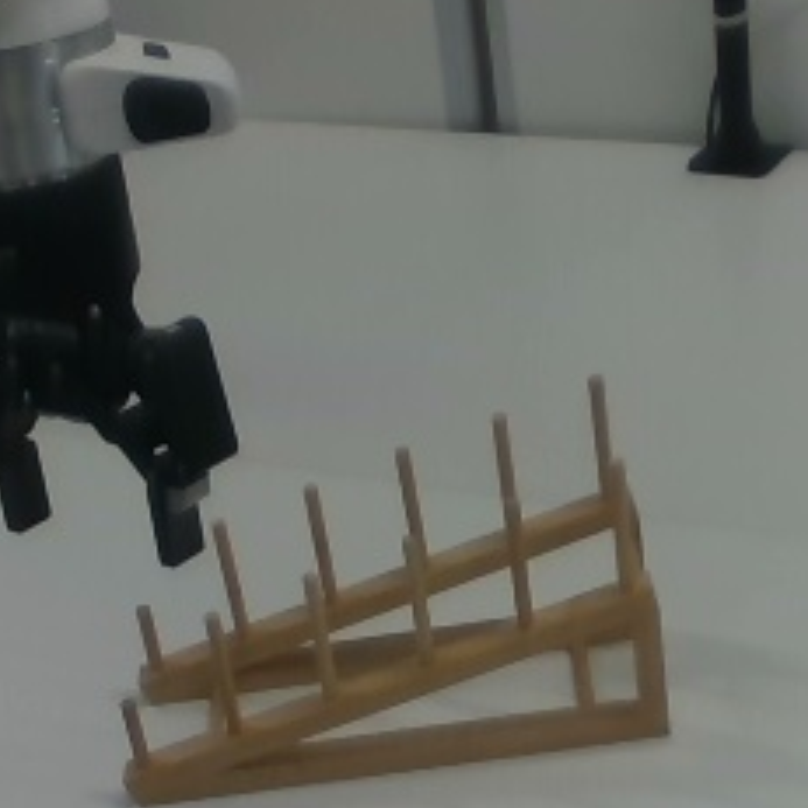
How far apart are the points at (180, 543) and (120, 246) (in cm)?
12.2
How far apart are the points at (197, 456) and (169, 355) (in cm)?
4.2
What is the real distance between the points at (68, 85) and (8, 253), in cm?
6.9
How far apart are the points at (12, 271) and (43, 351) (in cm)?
5.1
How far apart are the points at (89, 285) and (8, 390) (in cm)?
7.3
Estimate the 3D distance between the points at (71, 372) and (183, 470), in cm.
6.1
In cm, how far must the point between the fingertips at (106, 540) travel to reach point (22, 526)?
4.4
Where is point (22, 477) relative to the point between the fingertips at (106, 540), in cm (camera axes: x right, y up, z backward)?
-3.9, 2.8, -1.4
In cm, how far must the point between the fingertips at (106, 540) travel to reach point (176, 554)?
5.0
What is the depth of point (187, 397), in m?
0.83
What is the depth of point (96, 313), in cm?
83.2
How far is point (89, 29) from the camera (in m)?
0.79
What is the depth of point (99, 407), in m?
0.84
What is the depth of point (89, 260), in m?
0.82
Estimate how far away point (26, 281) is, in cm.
81.6
